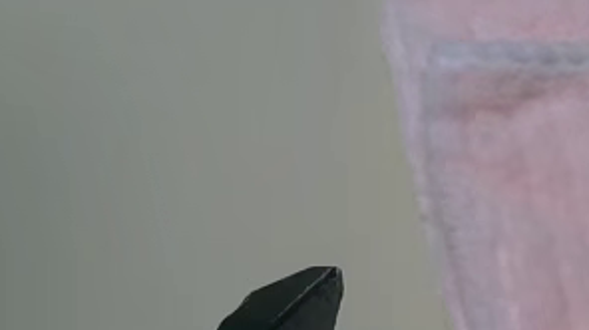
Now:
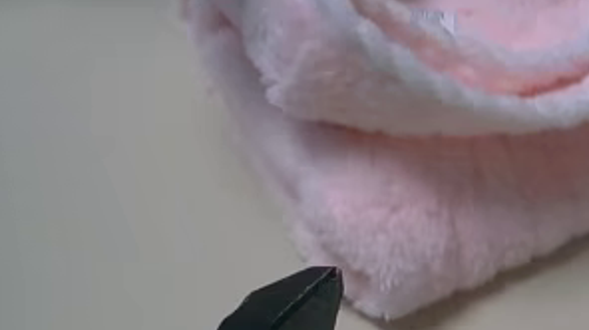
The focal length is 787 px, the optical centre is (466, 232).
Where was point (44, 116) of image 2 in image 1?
[148, 123]
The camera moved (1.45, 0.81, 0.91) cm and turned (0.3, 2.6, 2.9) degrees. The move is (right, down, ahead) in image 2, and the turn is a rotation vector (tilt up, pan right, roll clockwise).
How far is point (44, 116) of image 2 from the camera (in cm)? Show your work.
Same point in image 1: (148, 123)
Lens distortion: small
Corrected for the turn = (148, 123) rotated by (-0.3, -2.6, -2.9) degrees = (101, 143)
Parallax in x = 101 - 44 = 57 px
Pixels from centre = 101 - 466 = -365 px
Depth = (focal length × move right - pixels from centre × move ahead) / parallax = (787 × 1.45 - (-365) × 0.91) / 57 = (1141.15 - (-332.15)) / 57 = 1473.3 / 57 = 25.8 cm
